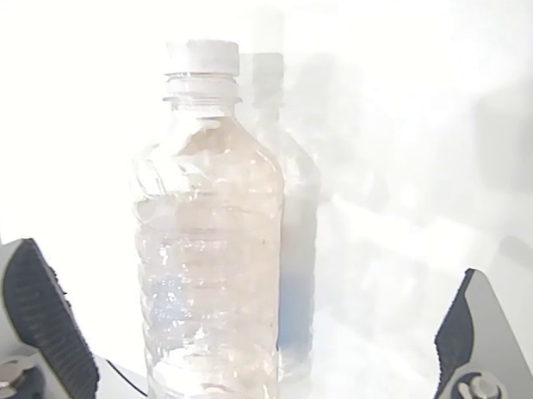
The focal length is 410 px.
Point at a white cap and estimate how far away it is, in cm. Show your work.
Pixel: (189, 58)
Endpoints: (168, 56), (238, 59)
Span in pixels = sqrt((238 - 168)^2 + (59 - 56)^2) = 70 px
True span: about 2.6 cm
Distance from the camera = focal length * true span / span in pixels = 410 * 2.6 / 70 = 15.2 cm
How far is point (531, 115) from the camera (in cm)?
13.7
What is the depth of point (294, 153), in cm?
18.5
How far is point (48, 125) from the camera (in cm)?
26.1
